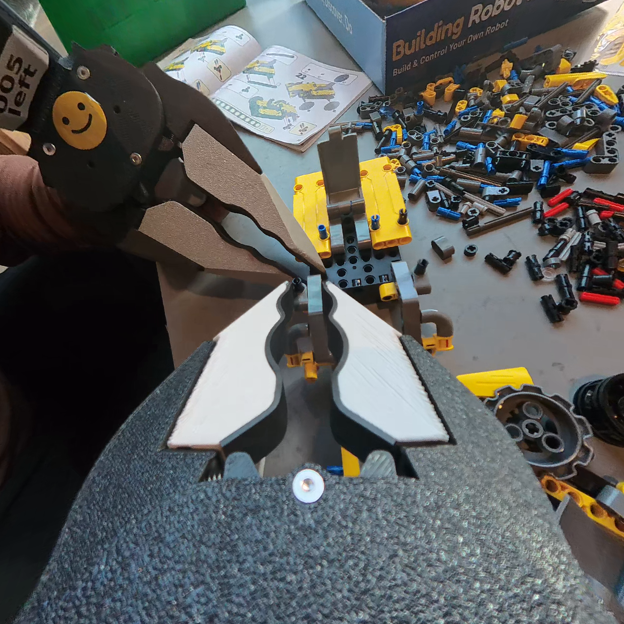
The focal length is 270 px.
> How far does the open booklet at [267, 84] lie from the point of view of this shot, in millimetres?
That's 315 mm.
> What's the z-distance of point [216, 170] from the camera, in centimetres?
14.6 cm from the camera.
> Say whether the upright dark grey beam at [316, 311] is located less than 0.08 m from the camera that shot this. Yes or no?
no
